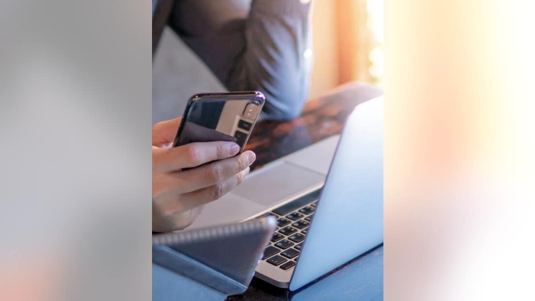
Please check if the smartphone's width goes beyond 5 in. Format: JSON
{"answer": false}
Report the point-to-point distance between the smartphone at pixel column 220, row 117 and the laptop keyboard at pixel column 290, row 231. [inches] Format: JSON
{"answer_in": 7}
